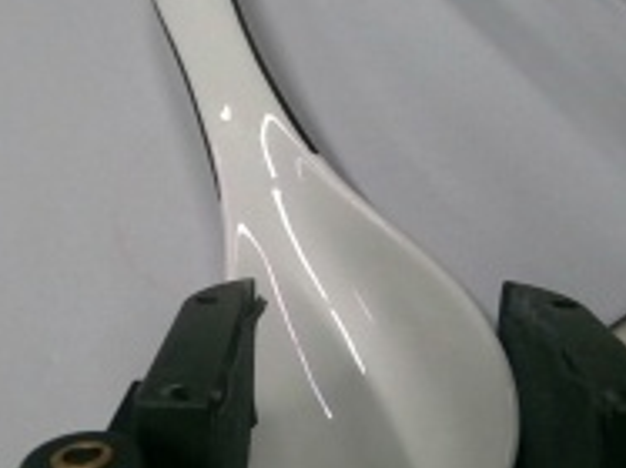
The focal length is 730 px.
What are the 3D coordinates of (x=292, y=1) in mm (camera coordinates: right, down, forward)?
(-4, -49, 157)

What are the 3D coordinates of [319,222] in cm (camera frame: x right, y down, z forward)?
(0.1, -0.2, 10.6)

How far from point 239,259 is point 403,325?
0.091 feet

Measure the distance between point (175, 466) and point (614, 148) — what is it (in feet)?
0.33

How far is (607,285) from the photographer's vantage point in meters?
0.12

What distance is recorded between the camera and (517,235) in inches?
5.02

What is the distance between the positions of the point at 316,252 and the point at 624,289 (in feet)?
0.18

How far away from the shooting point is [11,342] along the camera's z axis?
0.411ft

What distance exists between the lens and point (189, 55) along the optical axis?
0.15 metres

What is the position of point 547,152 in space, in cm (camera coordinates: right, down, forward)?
(4.3, -1.5, 13.5)

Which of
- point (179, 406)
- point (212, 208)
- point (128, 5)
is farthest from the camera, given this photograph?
point (128, 5)

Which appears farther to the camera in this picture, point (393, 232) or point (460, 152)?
point (460, 152)

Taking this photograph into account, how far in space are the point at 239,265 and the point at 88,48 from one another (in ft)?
0.24

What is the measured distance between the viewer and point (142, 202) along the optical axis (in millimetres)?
137

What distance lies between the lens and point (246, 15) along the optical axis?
0.512 feet

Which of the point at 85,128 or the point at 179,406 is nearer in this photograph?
the point at 179,406

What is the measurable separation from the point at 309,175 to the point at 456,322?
0.107 feet

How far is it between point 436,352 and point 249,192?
0.04 metres

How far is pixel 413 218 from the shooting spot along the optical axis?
0.13 meters

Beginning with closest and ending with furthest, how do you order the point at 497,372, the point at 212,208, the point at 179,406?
the point at 179,406
the point at 497,372
the point at 212,208

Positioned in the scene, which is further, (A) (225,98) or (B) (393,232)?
(A) (225,98)

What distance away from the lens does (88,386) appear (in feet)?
0.40

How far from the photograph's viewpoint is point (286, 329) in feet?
0.33
